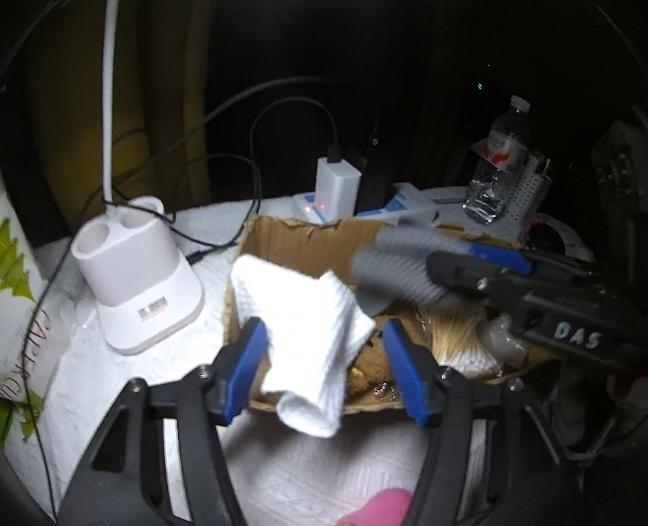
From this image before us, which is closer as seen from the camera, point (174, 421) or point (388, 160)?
point (174, 421)

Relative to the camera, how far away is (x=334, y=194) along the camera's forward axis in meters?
0.226

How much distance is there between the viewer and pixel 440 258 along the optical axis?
0.425 feet

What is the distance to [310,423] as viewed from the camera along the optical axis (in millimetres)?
75

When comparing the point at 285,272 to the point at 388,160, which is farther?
the point at 388,160

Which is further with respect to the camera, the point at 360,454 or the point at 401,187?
the point at 401,187

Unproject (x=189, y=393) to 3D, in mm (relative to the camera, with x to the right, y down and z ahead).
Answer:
(-43, 42, 64)

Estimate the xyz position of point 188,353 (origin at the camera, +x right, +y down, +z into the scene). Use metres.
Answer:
(-0.102, 0.070, 0.160)

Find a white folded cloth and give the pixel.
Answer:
(308, 340)

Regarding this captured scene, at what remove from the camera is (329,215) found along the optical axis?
0.244 metres

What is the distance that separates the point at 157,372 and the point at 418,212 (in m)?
0.326

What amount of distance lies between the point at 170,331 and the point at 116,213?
107 millimetres

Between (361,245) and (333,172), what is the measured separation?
76mm

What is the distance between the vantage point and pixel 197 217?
10.10 inches

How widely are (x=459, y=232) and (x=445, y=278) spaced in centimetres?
9.4

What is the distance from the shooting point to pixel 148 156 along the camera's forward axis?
0.903 ft

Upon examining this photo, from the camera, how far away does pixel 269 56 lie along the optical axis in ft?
0.898

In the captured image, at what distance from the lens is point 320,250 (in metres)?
0.195

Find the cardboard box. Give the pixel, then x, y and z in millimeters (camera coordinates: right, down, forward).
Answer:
[308, 243], at (-11, -13, 190)
